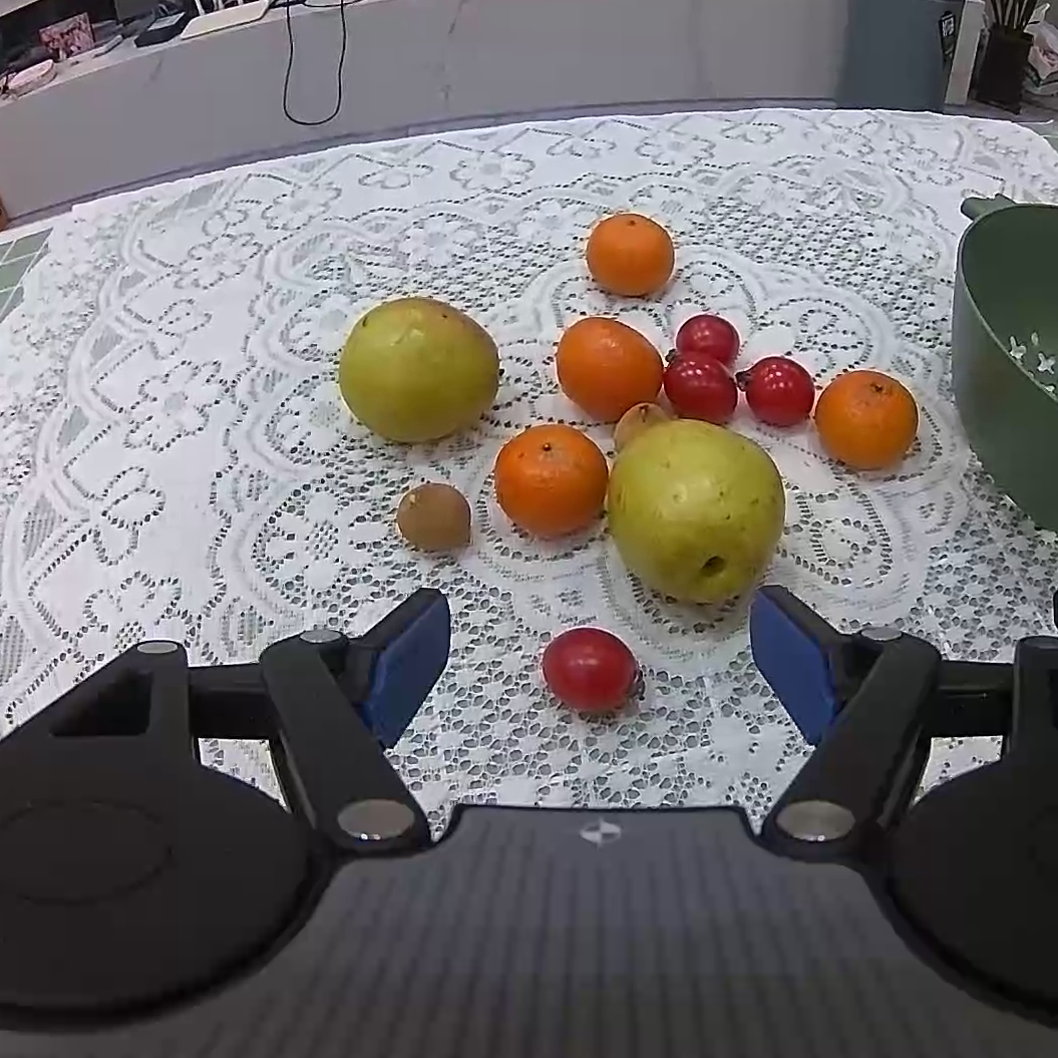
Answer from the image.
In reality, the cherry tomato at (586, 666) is 1.2 in wide.
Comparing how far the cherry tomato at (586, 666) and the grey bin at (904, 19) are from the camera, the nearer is the cherry tomato.
